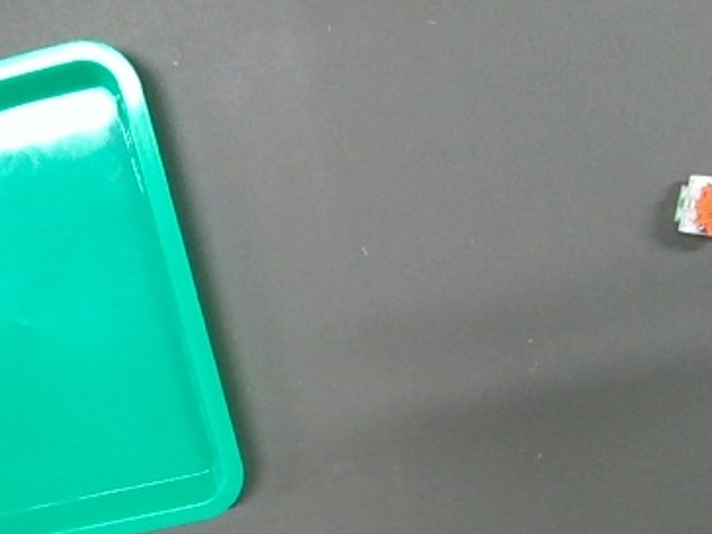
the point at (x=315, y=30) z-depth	0.507 meters
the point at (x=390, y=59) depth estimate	0.512 meters
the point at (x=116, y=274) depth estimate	0.519 meters
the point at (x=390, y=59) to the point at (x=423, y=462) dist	0.281 meters
